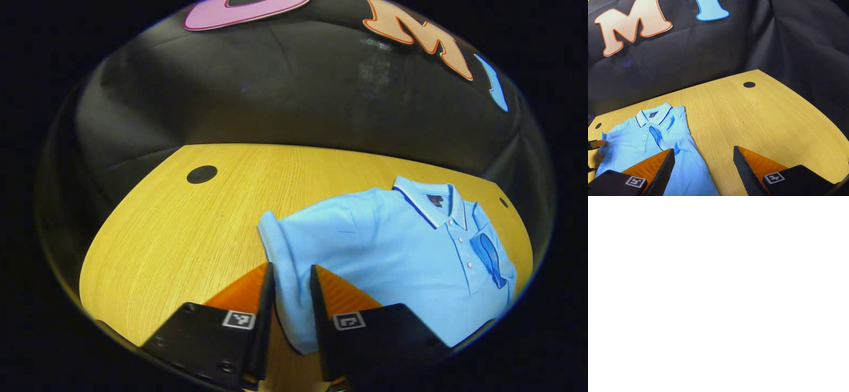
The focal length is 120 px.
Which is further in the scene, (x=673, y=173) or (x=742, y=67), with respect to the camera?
(x=742, y=67)

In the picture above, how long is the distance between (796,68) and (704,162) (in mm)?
801

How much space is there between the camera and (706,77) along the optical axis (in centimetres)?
58.0

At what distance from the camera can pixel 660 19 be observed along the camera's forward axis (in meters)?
0.361

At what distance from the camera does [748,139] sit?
0.281 meters

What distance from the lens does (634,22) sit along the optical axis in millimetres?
316

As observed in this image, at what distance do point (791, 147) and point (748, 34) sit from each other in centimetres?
59.8

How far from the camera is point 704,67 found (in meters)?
0.549

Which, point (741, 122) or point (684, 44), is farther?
point (684, 44)

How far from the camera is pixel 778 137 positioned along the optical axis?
26.9 cm

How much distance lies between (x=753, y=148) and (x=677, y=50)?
0.495 m

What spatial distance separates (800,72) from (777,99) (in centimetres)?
47.7

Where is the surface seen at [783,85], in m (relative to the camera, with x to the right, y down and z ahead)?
(0.282, -0.060, 0.465)

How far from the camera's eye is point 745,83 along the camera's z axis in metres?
0.527

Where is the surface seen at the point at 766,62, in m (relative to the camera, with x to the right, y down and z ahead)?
(0.298, -0.241, 0.660)

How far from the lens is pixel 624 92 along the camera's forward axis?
0.458 meters

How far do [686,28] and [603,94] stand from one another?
56.3 centimetres

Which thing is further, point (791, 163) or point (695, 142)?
point (695, 142)

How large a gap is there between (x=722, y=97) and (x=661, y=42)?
1.199 feet

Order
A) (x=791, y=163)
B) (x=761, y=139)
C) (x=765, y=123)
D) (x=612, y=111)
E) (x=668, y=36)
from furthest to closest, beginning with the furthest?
(x=612, y=111) → (x=668, y=36) → (x=765, y=123) → (x=761, y=139) → (x=791, y=163)

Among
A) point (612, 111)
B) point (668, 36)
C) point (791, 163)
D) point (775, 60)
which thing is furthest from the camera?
point (775, 60)

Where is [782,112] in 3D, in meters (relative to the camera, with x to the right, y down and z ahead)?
(0.206, 0.050, 0.342)

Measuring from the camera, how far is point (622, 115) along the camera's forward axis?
43.7 centimetres
